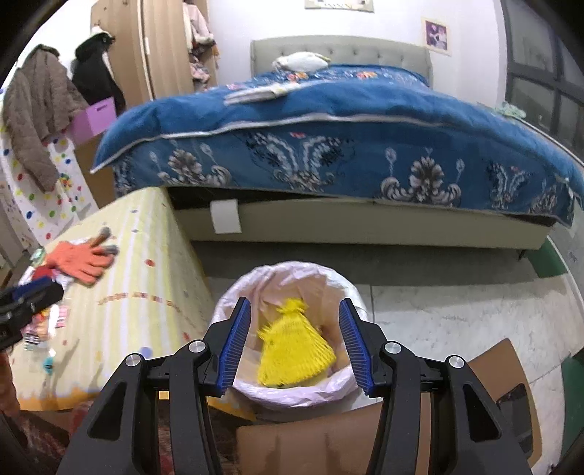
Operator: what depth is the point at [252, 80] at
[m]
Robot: ~1.490 meters
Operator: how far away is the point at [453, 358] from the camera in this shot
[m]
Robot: ~0.065 meters
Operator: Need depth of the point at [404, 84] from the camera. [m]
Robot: ~1.262 meters
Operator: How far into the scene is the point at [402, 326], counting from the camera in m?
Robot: ~0.598 meters
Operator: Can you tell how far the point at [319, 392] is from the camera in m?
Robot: ~0.262 meters
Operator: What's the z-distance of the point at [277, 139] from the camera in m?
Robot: ~0.437 meters
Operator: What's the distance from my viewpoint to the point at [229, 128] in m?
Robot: ~0.412 meters
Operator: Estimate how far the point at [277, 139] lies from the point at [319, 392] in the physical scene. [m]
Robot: ~0.467 meters
